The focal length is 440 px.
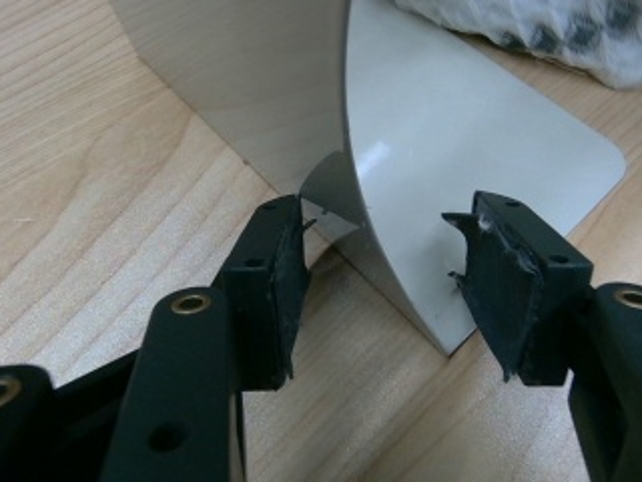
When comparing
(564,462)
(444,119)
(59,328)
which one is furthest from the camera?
(444,119)

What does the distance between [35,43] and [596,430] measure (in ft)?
0.629

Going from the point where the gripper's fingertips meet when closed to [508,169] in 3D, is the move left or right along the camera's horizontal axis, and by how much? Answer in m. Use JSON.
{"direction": "right", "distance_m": 0.034}

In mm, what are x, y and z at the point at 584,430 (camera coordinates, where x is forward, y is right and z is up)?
(63, 40, -29)

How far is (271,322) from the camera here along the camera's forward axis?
6.7 cm

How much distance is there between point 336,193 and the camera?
82 millimetres

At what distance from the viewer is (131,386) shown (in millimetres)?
51

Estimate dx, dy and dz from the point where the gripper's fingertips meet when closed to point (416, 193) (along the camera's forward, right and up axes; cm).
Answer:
(0.9, 0.7, 1.5)

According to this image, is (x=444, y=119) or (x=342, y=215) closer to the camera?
(x=342, y=215)

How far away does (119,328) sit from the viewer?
0.352ft

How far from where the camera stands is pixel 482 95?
134mm

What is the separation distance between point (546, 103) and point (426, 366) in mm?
93

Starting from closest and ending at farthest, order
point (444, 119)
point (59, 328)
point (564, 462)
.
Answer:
1. point (564, 462)
2. point (59, 328)
3. point (444, 119)

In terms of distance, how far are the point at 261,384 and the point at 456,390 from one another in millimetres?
47

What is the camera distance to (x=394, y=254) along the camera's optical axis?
11.1 cm

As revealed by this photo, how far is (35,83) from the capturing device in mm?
147

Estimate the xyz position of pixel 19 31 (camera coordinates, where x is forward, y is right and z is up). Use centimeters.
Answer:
(15.9, -10.3, 7.2)

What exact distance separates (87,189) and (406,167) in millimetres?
89

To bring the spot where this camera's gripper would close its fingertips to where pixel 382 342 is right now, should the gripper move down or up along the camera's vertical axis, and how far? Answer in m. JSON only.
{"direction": "down", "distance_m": 0.022}

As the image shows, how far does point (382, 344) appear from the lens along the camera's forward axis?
101 mm

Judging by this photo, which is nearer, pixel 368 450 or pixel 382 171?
pixel 368 450

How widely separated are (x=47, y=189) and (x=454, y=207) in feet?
0.370

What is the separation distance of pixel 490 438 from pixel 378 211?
0.061 m

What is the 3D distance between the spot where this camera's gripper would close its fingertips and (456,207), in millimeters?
22

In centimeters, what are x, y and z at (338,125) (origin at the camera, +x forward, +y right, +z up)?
(6.5, 0.3, 1.7)

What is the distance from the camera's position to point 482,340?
9.9cm
